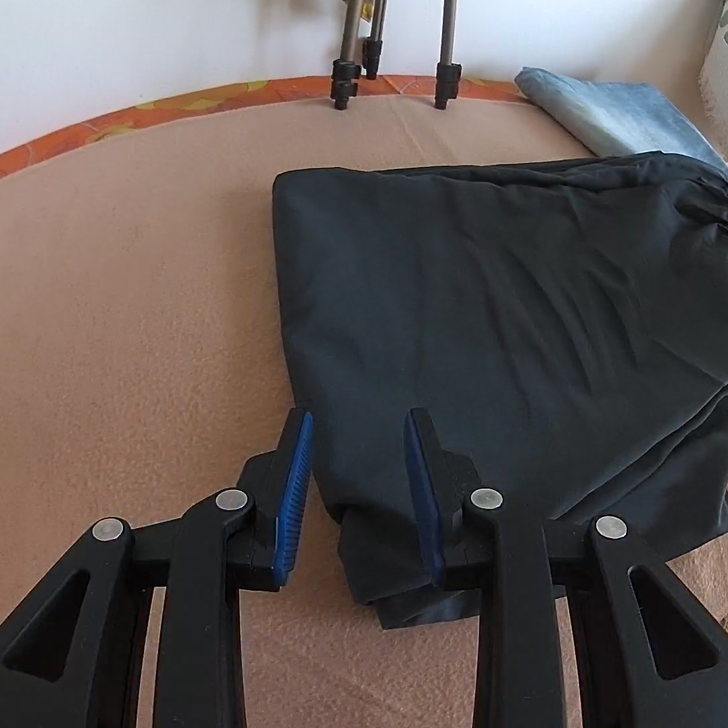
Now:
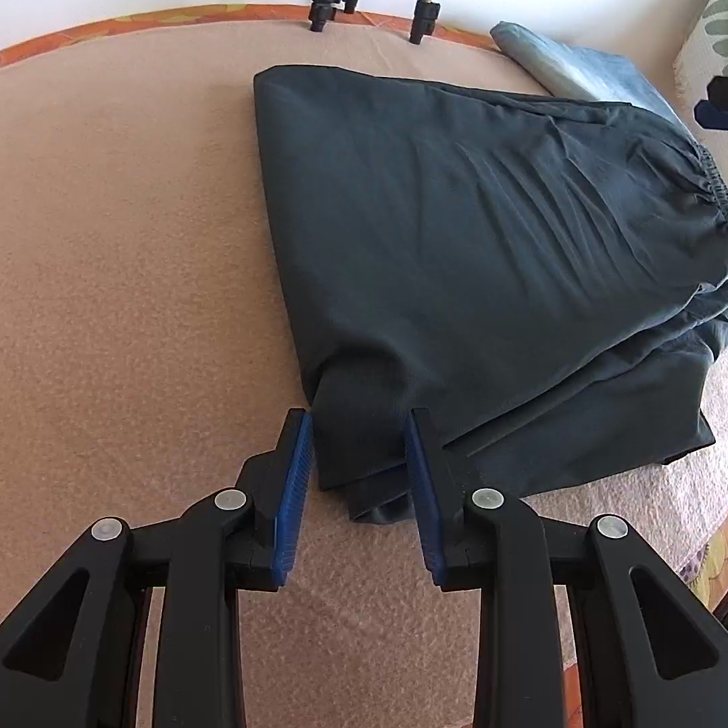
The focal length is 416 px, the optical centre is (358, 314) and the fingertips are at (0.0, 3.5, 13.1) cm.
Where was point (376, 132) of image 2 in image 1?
[382, 240]
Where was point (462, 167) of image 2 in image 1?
[469, 273]
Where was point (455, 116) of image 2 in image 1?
[465, 209]
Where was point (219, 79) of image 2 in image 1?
[245, 186]
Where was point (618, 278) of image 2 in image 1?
[636, 375]
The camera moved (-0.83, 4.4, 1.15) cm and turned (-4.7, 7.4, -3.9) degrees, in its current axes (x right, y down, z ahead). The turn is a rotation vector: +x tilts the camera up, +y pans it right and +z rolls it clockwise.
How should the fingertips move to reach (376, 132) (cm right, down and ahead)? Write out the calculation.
Match in image 1: (382, 240)
Lens distortion: too large to triangulate
Depth ~ 21.8 cm
Right of the camera ~ 1.0 cm
Down from the camera ~ -10.2 cm
Offset = (right, down, depth) - fingertips = (1.0, -10.2, 21.8) - (0.0, 3.5, 13.1) = (1.0, -13.7, 8.7) cm
Between the fingers? no
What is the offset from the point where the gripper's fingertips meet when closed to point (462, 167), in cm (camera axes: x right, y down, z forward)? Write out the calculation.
Match in image 1: (469, 273)
Lens distortion: too large to triangulate
Depth ~ 22.0 cm
Right of the camera ~ 5.9 cm
Down from the camera ~ -8.3 cm
Offset = (right, down, depth) - fingertips = (5.9, -8.3, 22.0) - (0.0, 3.5, 13.1) = (5.9, -11.8, 8.9) cm
Between the fingers? no
